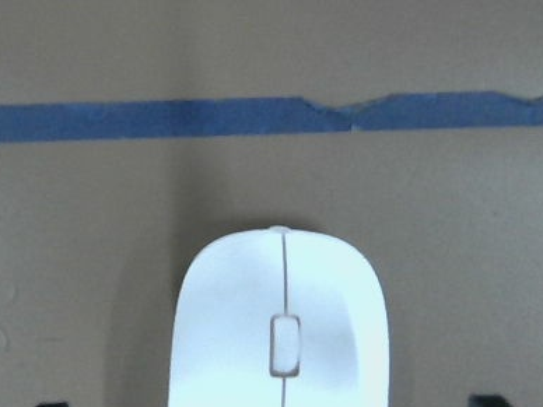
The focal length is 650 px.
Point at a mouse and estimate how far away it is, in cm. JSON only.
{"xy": [277, 389], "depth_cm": 16.4}
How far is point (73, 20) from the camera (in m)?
0.16
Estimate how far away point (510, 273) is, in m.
0.19
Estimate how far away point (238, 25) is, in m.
0.17
